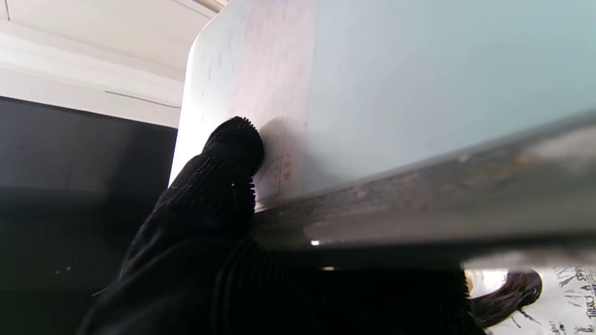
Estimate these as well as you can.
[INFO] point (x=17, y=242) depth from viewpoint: 1.56 meters.
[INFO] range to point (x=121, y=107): 0.73 meters.
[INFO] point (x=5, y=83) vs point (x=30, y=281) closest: Point (x=5, y=83).
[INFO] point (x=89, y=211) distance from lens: 1.71 meters.
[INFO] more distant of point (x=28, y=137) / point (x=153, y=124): Point (x=28, y=137).
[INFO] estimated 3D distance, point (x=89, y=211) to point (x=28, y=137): 0.56 meters.
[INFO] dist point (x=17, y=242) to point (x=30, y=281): 0.30 meters.
